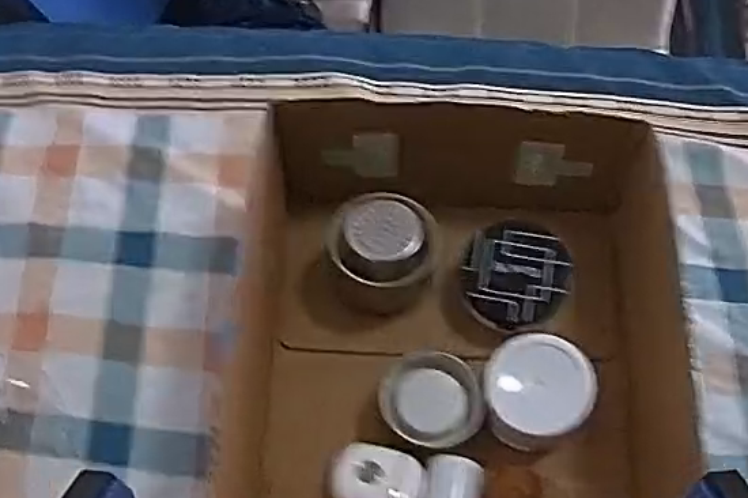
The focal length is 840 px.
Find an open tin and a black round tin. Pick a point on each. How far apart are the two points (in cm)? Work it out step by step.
Open tin: pixel (433, 395), depth ≈ 53.1 cm
Black round tin: pixel (517, 270), depth ≈ 56.7 cm
Offset in the image plane ≈ 9.9 cm
Depth offset = 56.7 - 53.1 = 3.6 cm
Total distance = sqrt(offset in the image plane^2 + depth offset^2) = sqrt(9.9^2 + 3.6^2) = 10.5 cm
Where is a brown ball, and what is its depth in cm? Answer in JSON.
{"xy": [510, 497], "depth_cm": 48.8}
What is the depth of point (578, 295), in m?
0.589
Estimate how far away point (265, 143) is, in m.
0.531
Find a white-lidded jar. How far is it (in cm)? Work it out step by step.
Position in the image: (535, 389)
Edge pixels: (483, 391), (597, 391)
Apparent size = 597 - 483 = 114 px
Real size ≈ 7.3 cm
Distance = focal length * real size / apparent size = 840 * 7.3 / 114 = 53.8 cm
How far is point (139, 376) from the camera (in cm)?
55.6
